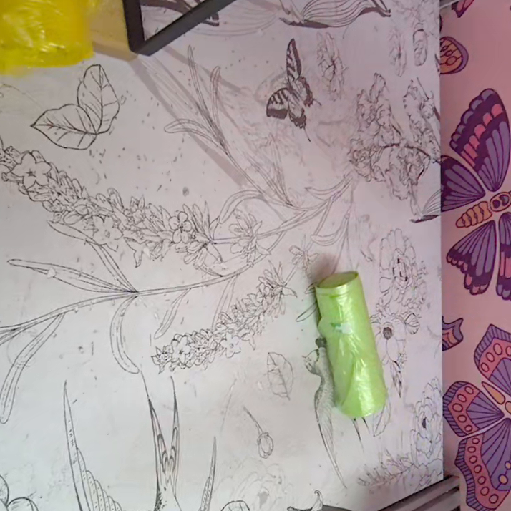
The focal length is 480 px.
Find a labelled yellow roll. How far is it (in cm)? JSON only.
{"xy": [346, 325], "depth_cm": 46.1}
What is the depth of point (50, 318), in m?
0.29
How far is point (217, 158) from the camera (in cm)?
39.1
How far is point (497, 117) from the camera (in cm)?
74.4
